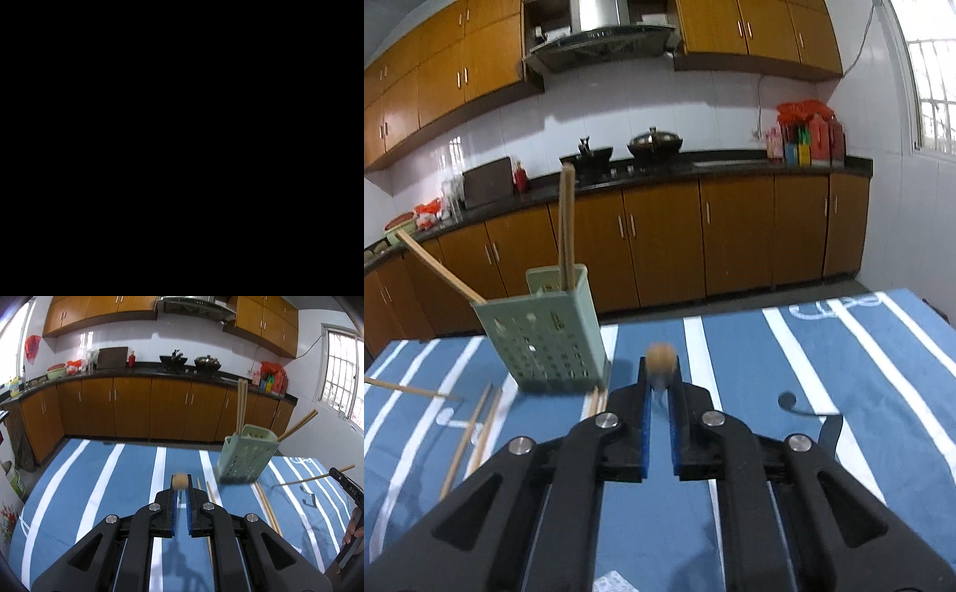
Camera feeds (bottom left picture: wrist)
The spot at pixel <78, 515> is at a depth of 19.5 cm.
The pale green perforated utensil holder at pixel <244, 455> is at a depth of 29.3 cm.
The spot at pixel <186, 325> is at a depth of 132.9 cm.
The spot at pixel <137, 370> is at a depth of 130.2 cm.
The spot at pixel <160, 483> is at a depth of 31.6 cm.
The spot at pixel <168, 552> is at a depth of 18.4 cm.
